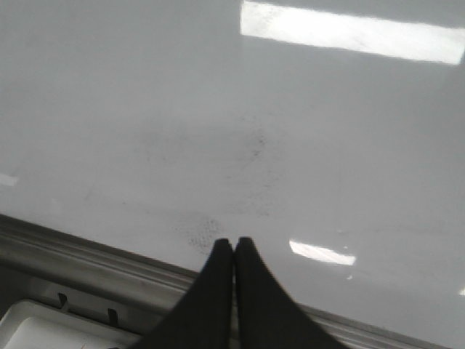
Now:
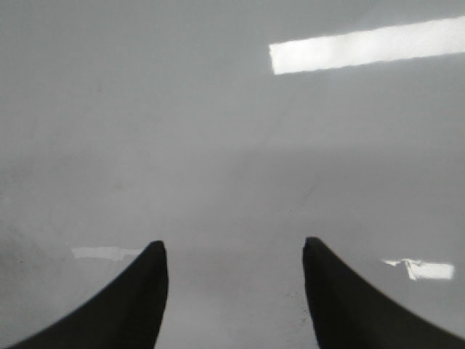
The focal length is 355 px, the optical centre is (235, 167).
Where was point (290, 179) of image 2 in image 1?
out of view
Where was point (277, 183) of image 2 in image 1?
out of view
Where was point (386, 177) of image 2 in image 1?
out of view
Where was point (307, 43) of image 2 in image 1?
out of view
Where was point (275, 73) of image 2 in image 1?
out of view
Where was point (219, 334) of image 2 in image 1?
[120, 162]
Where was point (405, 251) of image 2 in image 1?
[399, 88]
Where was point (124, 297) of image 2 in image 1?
on the gripper
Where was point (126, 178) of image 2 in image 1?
out of view
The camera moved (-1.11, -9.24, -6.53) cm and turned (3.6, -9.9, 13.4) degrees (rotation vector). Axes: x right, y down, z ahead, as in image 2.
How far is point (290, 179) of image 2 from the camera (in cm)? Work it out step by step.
Match in image 1: out of view, so can't triangulate
Estimated depth ≈ 23.1 cm
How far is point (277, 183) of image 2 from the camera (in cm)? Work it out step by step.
Match in image 1: out of view, so can't triangulate
Estimated depth ≈ 23.3 cm
